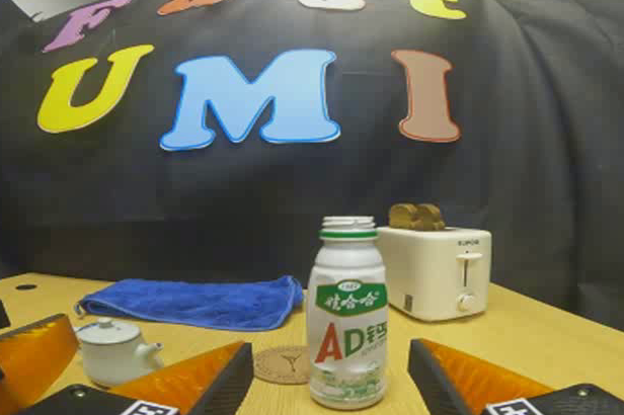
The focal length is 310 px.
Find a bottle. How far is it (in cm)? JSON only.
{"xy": [347, 275], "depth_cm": 21.2}
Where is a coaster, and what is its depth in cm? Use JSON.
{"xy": [271, 371], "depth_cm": 28.2}
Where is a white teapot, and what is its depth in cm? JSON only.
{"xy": [119, 354], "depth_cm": 20.8}
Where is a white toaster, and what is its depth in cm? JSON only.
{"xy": [438, 260], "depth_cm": 39.6}
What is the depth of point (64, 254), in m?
0.608
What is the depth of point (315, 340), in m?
0.229
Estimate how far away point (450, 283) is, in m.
0.399
